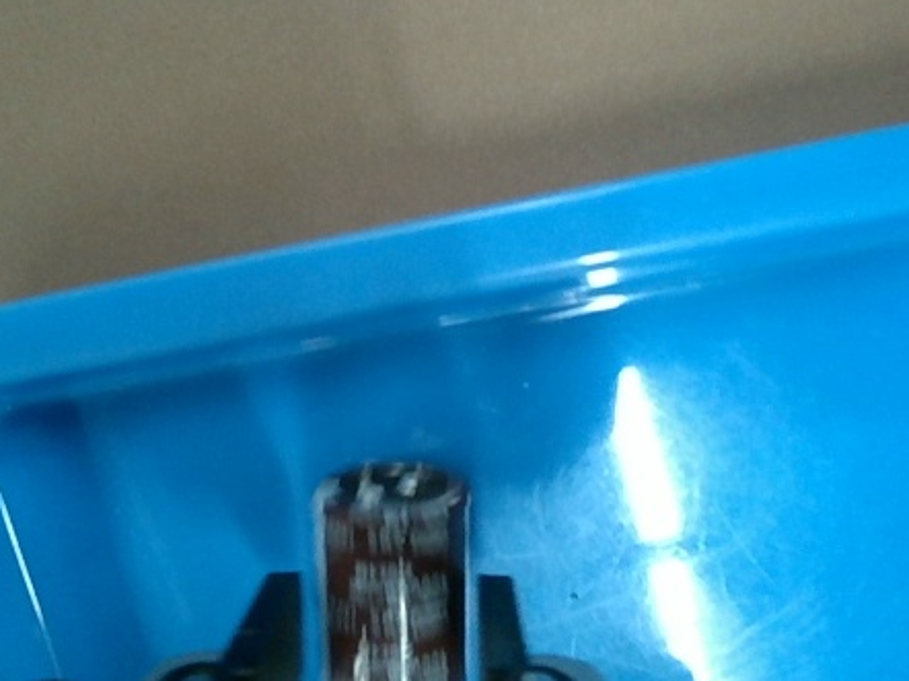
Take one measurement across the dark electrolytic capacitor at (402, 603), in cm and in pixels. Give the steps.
True size ≈ 2.5 cm
Edges: (321, 603), (465, 603)
Size in pixels = 465 − 321 = 144 px
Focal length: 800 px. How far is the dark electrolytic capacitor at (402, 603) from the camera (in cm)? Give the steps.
Distance = focal length × true size / size in pixels = 800 × 2.5 / 144 = 13.9 cm
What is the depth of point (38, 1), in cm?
15.4
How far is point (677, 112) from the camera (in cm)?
15.4
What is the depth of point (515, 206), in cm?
12.9
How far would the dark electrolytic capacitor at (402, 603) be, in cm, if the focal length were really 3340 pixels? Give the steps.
Distance = focal length × true size / size in pixels = 3340 × 2.5 / 144 = 58.0 cm
